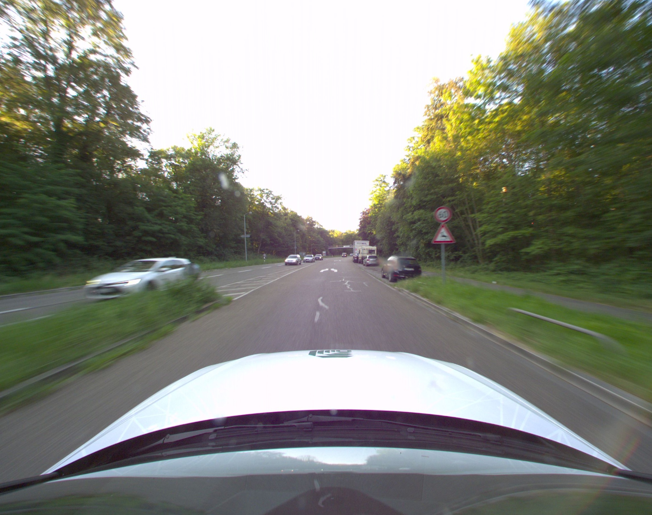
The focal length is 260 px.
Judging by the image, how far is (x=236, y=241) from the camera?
50.4m

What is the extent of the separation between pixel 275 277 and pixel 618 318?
595 inches

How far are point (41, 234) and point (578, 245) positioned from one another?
29.8 meters

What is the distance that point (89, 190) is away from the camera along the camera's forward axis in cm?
2301

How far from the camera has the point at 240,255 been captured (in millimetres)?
51733

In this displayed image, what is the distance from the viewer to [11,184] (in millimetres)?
17053

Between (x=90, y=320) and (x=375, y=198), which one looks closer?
(x=90, y=320)

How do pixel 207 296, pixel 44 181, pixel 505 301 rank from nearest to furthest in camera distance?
pixel 505 301
pixel 207 296
pixel 44 181

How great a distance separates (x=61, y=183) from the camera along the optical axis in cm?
1789

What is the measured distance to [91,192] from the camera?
2584 cm

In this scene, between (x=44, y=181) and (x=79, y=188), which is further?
(x=79, y=188)

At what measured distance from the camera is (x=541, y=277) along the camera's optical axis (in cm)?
1173

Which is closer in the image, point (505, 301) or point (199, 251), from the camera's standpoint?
point (505, 301)

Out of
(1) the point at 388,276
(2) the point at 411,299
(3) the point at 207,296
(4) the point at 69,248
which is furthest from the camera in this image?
(4) the point at 69,248

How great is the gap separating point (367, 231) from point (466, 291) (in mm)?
48717

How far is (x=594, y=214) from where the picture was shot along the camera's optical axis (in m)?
12.9

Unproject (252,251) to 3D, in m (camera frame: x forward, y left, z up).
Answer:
(66.12, 18.67, 1.61)

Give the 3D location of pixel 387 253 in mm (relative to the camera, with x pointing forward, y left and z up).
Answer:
(51691, -12110, 823)

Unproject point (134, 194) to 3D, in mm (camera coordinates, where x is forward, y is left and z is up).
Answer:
(25399, 18680, 6064)

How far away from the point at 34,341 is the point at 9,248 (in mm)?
23580

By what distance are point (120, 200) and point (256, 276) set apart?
19.3 m

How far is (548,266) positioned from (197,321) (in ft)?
52.7

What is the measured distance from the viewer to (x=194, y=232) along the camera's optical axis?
106 feet
